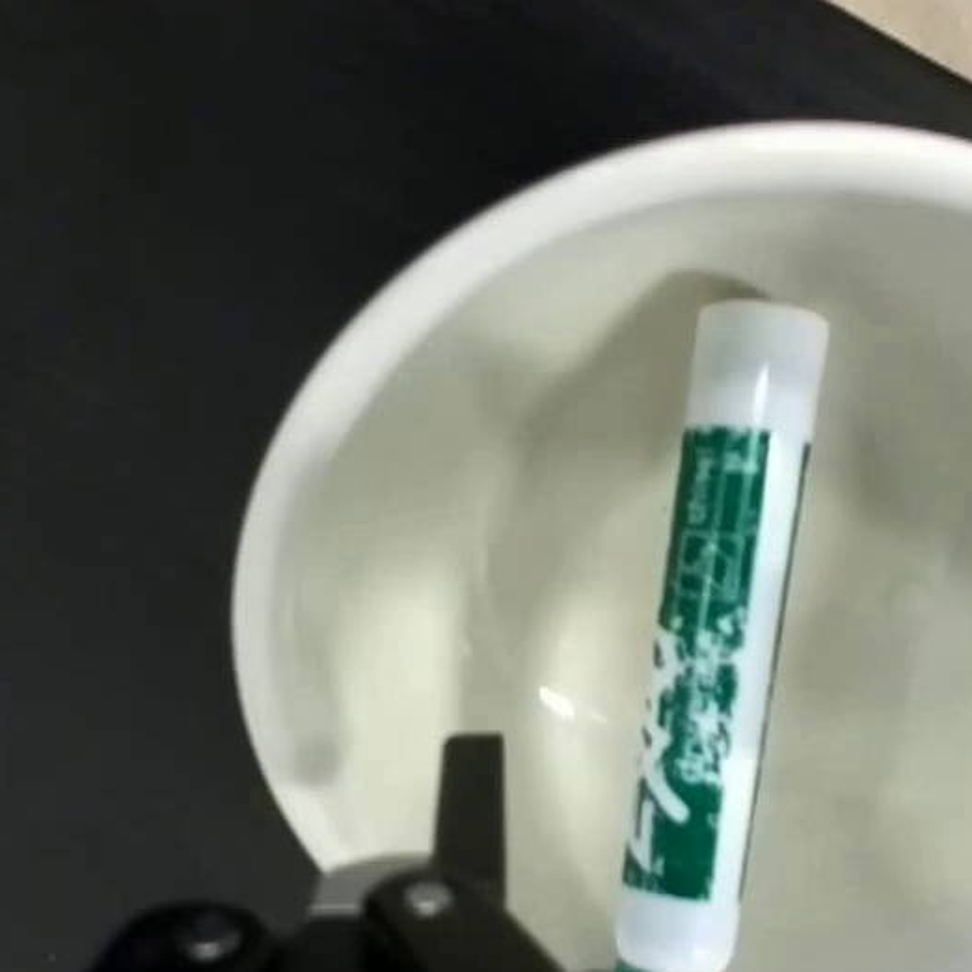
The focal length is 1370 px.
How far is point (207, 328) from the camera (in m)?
0.211
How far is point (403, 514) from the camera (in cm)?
19.7
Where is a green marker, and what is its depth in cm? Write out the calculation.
Pixel: (706, 675)
Edges: (650, 673), (770, 691)
Span in pixels = √((770 - 650)² + (691 - 673)²) = 121 px
Real span ≈ 1.7 cm
Distance from the camera = focal length · real span / span in pixels = 1370 · 1.7 / 121 = 19.2 cm
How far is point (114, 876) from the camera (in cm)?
27.1
